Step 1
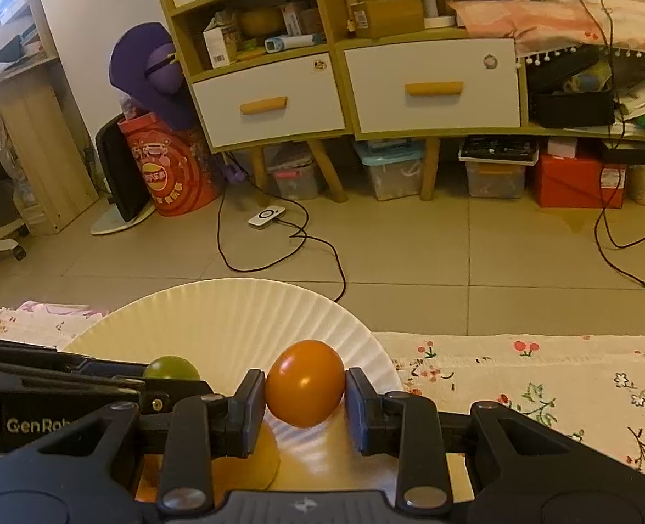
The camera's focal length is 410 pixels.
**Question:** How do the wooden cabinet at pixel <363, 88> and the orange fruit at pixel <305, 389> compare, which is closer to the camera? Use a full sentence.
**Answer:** Between the orange fruit at pixel <305, 389> and the wooden cabinet at pixel <363, 88>, the nearer to the camera turns out to be the orange fruit.

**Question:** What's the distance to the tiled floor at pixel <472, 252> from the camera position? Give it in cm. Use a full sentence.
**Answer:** The estimated depth of the tiled floor at pixel <472, 252> from the camera is 79.6 cm.

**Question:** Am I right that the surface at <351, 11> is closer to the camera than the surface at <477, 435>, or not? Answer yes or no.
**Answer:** No

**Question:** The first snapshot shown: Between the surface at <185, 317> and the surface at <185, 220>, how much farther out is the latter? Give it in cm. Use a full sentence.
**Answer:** Taking the surface at <185, 317> as the reference, the surface at <185, 220> is farther away by 97.7 cm.

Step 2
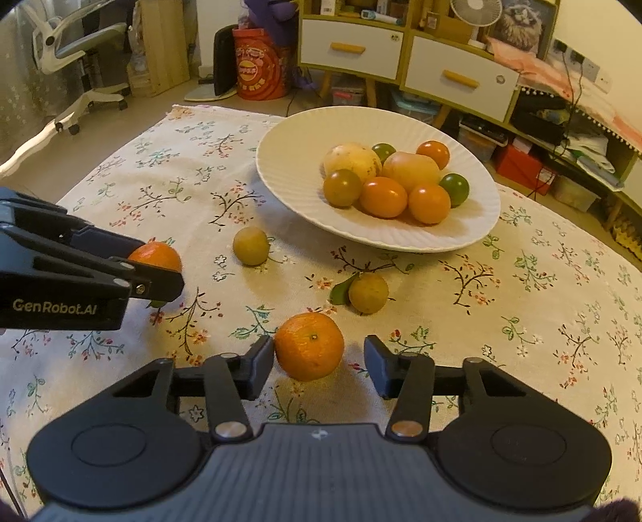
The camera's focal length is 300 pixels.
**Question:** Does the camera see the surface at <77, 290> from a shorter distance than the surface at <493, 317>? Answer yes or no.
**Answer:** Yes

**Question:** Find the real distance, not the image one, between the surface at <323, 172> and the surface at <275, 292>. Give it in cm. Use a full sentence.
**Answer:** The straight-line distance between the surface at <323, 172> and the surface at <275, 292> is 12.2 cm.

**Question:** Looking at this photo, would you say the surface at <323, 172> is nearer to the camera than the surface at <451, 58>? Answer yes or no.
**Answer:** Yes

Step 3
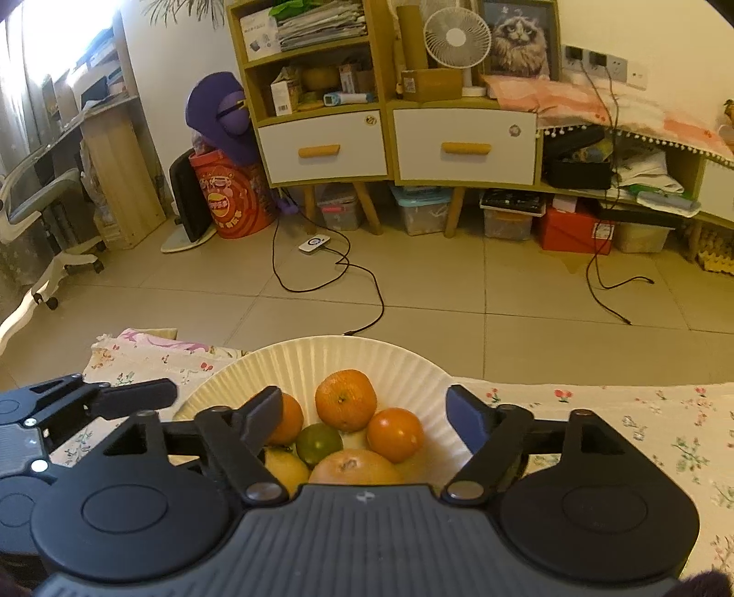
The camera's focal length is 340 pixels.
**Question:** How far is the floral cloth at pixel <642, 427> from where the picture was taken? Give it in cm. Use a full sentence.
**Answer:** The floral cloth at pixel <642, 427> lies at roughly 17.7 cm from the camera.

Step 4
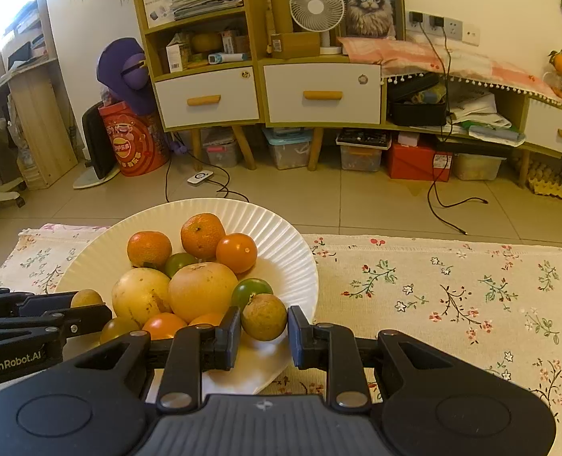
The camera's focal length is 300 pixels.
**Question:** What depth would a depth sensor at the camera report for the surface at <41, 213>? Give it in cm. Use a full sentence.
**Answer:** The surface at <41, 213> lies at roughly 108.4 cm from the camera.

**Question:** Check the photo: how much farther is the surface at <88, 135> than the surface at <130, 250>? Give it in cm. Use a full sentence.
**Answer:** Seen from the camera, the surface at <88, 135> lies further off than the surface at <130, 250> by about 80.1 cm.

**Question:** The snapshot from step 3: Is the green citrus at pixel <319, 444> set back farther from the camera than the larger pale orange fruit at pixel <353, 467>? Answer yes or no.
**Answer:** Yes

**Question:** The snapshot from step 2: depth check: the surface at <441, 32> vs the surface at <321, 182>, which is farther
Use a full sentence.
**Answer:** Between the surface at <441, 32> and the surface at <321, 182>, the more distant from the lens is the surface at <441, 32>.

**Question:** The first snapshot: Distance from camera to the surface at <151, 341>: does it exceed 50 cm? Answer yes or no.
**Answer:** No

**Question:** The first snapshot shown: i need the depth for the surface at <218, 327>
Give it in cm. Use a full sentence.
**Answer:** The surface at <218, 327> appears at a camera distance of 22.2 cm.

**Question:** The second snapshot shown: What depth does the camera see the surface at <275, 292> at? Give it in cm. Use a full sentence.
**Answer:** From the lens, the surface at <275, 292> is about 20.1 cm away.

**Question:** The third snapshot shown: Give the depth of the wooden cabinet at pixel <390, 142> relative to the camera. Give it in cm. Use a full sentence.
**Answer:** The distance from the camera to the wooden cabinet at pixel <390, 142> is 80.8 cm.

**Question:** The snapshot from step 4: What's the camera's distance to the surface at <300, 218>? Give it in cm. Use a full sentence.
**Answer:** The surface at <300, 218> lies at roughly 86.0 cm from the camera.

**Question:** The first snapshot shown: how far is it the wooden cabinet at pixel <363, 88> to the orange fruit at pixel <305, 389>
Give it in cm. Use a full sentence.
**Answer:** The estimated distance from the orange fruit at pixel <305, 389> to the wooden cabinet at pixel <363, 88> is 82.3 cm.

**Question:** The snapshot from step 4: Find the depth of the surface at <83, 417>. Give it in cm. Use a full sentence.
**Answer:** The surface at <83, 417> has a depth from the camera of 4.0 cm.

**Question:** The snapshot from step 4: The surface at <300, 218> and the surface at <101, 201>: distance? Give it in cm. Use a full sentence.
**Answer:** The straight-line distance between the surface at <300, 218> and the surface at <101, 201> is 82.9 cm.

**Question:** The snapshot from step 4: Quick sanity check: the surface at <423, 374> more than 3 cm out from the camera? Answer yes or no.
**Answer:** Yes

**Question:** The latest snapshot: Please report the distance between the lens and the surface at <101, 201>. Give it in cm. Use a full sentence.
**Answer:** The estimated depth of the surface at <101, 201> from the camera is 107.6 cm.

